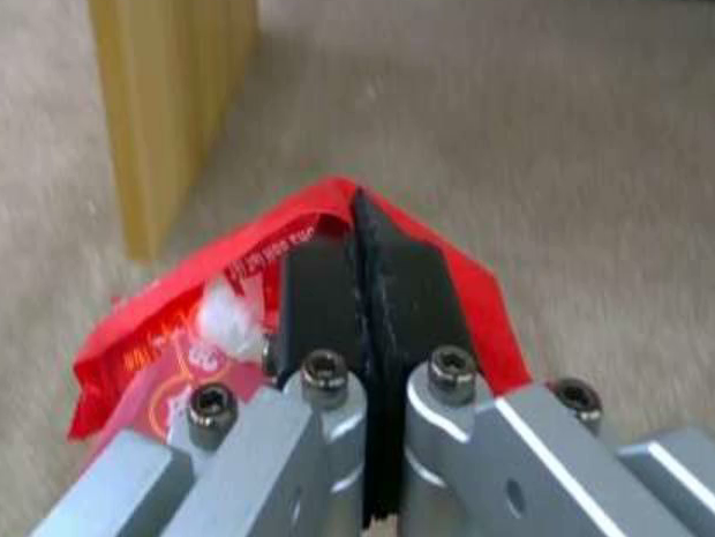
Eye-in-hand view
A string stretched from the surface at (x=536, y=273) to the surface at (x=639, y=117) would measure 297 millimetres.
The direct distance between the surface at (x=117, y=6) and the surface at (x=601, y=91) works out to 616 millimetres.
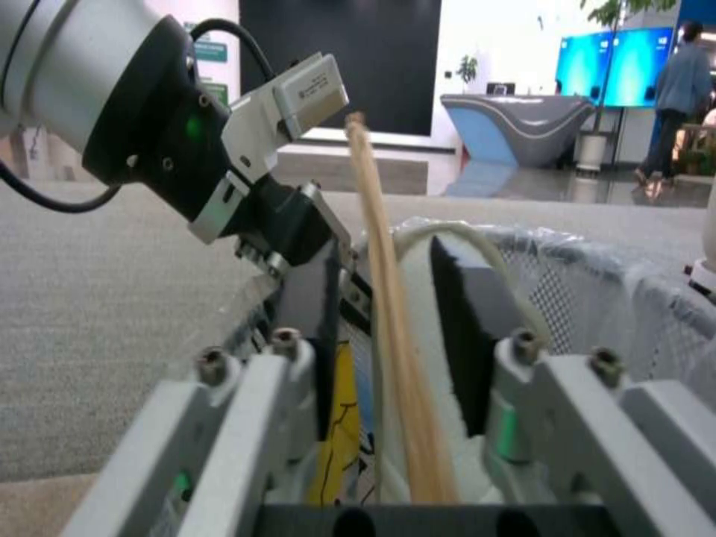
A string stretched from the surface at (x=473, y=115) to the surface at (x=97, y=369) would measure 4725 millimetres.
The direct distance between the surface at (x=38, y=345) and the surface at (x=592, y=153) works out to 5379 millimetres.
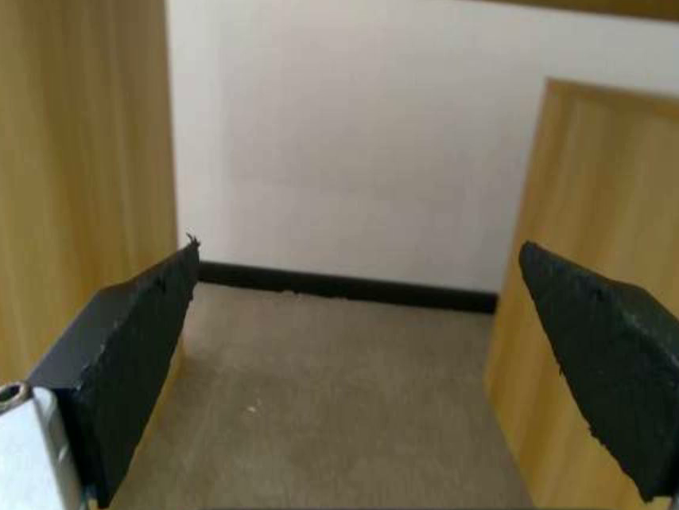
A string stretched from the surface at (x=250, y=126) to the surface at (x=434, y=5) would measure 480 millimetres.
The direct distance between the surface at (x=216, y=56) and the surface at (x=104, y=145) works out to 524 millimetres.
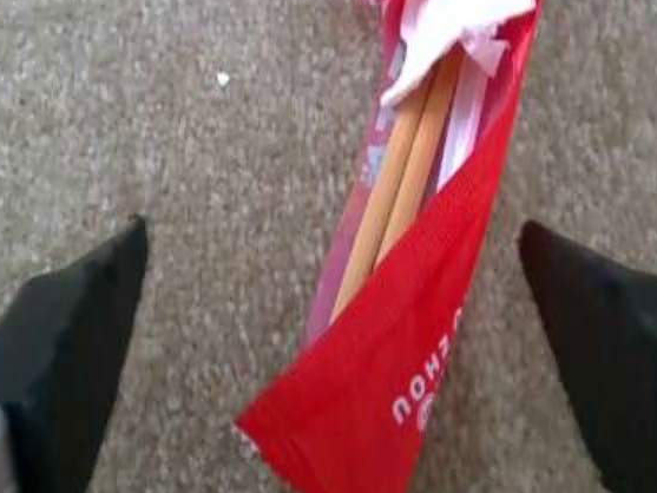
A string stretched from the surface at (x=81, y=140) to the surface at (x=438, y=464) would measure 120 millimetres.
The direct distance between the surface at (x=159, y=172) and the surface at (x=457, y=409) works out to 94 millimetres.
